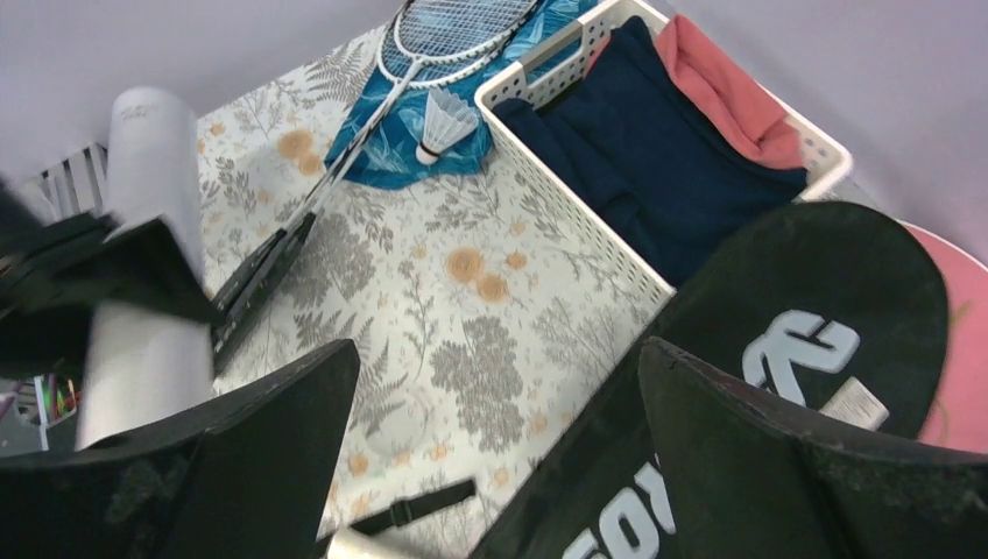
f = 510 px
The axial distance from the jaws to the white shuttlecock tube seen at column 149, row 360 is 0.069 meters.
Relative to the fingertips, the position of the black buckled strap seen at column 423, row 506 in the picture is lower.
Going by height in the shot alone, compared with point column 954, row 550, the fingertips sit higher.
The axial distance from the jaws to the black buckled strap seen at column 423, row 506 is 0.055 meters.
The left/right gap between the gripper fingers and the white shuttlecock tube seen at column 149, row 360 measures 0.200 meters left.
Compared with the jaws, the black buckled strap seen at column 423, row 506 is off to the left.
